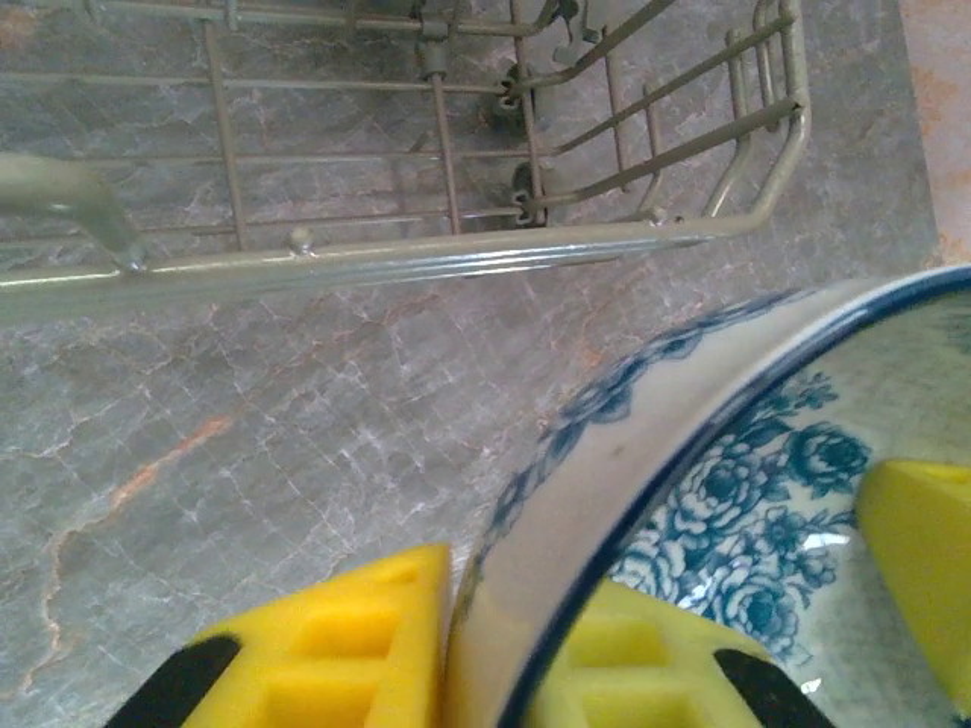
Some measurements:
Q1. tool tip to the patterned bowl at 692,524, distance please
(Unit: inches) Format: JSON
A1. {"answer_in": 1.7}

